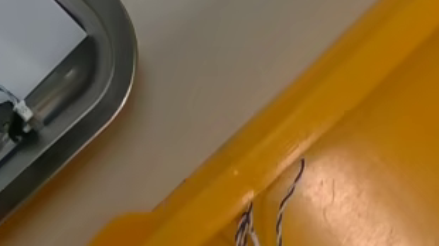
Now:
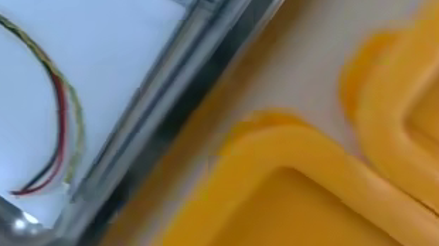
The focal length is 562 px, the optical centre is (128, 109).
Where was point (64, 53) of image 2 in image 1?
out of view
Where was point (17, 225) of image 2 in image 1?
out of view
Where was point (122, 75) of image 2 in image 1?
out of view
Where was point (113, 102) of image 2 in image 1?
out of view
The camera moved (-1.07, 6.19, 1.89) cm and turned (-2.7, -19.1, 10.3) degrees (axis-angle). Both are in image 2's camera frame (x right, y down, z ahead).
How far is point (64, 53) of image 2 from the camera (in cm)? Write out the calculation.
Same point in image 1: out of view, so can't triangulate
Estimated depth ≈ 26.2 cm
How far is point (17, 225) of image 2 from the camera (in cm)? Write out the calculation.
Same point in image 1: out of view, so can't triangulate
Estimated depth ≈ 28.1 cm
